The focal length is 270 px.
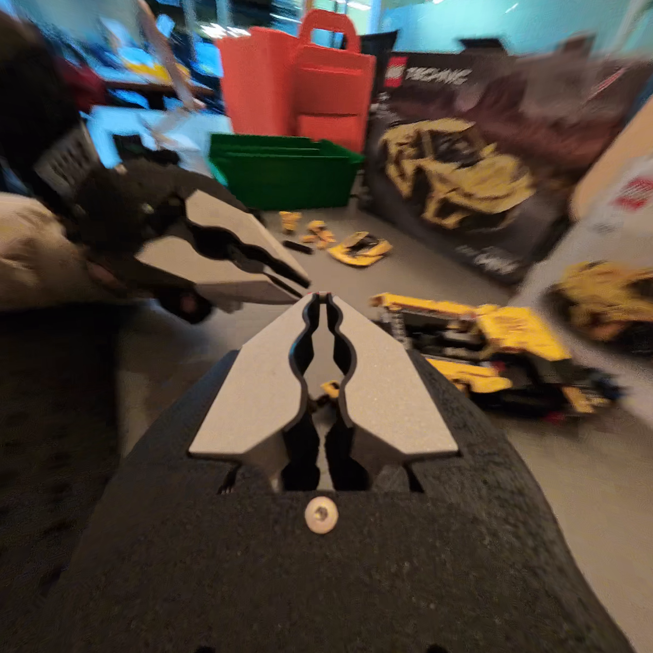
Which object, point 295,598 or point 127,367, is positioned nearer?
point 295,598

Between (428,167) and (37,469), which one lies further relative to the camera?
(428,167)

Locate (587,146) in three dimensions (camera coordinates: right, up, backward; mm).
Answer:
(308, 212, -323)

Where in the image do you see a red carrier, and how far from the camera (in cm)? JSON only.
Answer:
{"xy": [300, 81], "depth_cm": 61.6}

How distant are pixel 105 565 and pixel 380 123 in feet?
2.180

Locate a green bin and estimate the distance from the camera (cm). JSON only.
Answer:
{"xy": [282, 173], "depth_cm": 52.2}

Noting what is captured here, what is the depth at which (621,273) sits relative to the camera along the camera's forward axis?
0.270m

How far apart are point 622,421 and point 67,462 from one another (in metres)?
0.454

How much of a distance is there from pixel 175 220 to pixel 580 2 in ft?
15.396

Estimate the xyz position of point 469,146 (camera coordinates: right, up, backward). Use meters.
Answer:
(0.219, 0.277, -0.421)

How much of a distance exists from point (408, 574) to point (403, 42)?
242.63 inches

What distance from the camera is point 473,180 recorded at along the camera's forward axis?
43.1 centimetres

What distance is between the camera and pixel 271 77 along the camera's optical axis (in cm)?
62.5

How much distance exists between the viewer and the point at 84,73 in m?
2.110

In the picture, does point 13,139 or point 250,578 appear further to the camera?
point 13,139

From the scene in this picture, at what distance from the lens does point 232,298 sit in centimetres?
17.4

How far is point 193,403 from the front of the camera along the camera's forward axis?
7.6 cm

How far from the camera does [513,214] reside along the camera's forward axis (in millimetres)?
401

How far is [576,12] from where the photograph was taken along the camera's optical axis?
8.825 feet
